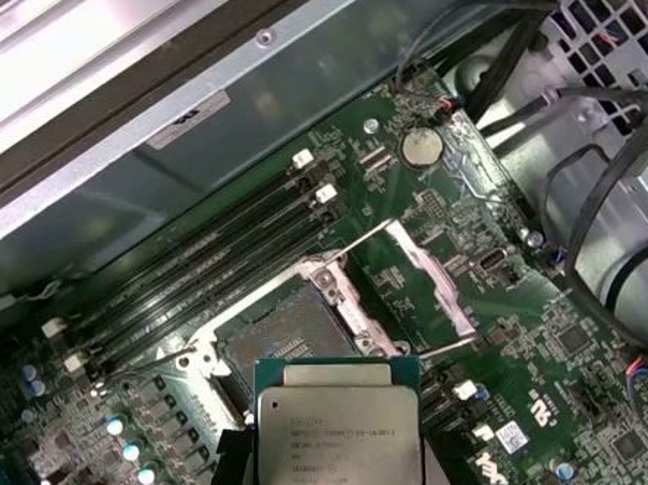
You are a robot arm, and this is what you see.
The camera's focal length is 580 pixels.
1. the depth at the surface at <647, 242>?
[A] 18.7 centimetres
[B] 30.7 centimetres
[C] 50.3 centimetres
B
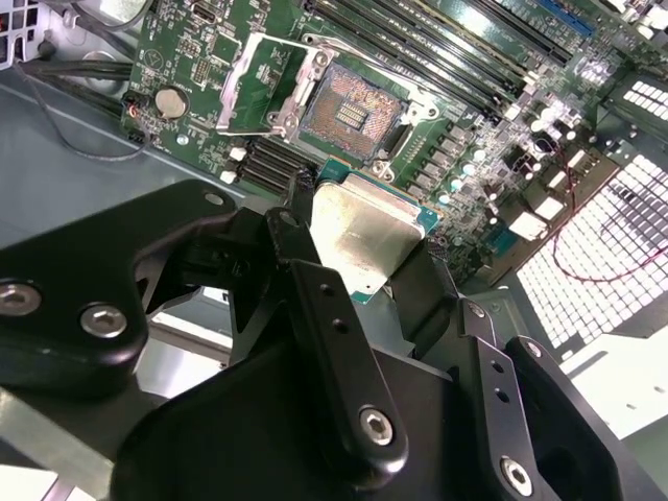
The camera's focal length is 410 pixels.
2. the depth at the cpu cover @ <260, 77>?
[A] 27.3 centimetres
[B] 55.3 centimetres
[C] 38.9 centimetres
A
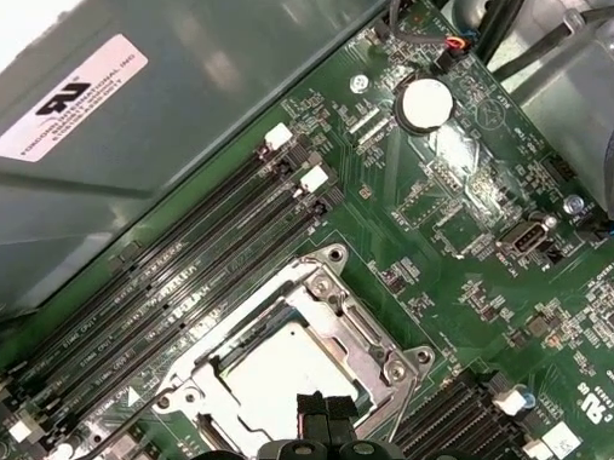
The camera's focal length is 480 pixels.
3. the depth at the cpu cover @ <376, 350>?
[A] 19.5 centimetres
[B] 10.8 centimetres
A
